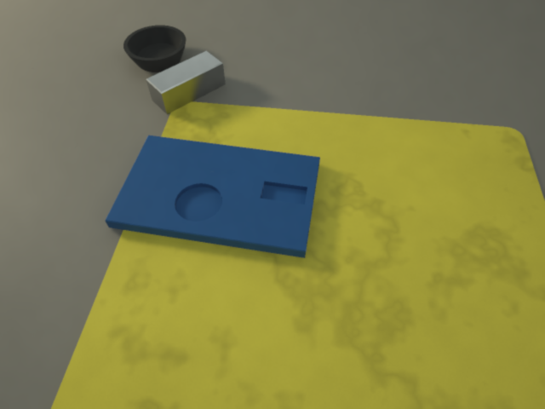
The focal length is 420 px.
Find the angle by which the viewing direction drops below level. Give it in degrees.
roughly 53 degrees

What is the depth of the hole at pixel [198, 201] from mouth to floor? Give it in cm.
roughly 0.4 cm

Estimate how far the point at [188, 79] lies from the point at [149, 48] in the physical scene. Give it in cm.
roughly 8.6 cm

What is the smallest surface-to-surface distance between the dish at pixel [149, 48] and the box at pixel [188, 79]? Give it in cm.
roughly 2.0 cm

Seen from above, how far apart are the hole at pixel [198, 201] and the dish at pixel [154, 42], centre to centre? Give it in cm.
roughly 17.7 cm

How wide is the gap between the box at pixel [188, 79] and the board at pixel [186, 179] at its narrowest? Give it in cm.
roughly 3.2 cm

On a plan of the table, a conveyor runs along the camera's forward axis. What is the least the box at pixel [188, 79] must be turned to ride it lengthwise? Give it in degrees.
roughly 50 degrees

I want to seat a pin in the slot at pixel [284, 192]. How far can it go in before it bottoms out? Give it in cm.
roughly 0.4 cm

